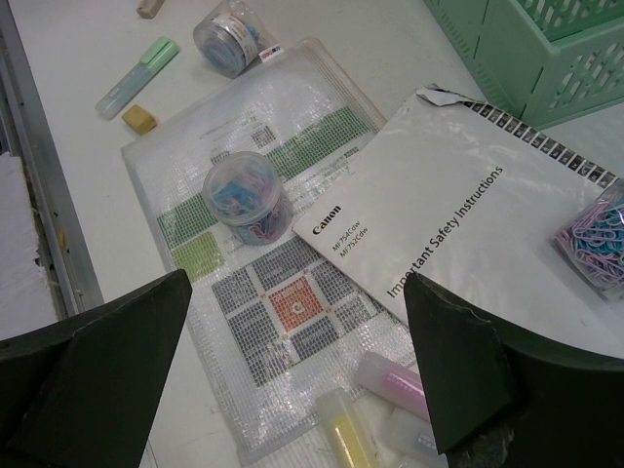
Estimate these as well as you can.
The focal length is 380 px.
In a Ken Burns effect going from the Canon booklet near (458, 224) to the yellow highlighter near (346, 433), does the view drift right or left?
left
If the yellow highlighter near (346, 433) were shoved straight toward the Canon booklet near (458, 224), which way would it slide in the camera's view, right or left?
right
